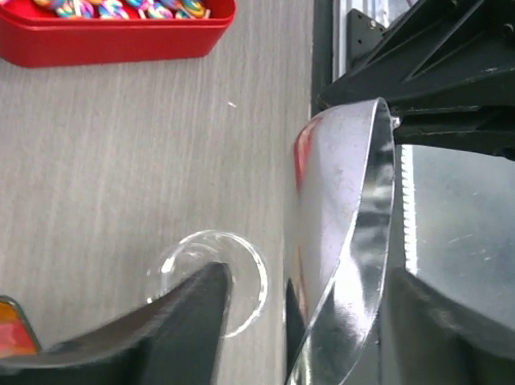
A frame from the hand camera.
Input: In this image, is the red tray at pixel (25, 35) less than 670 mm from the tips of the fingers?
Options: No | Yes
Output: Yes
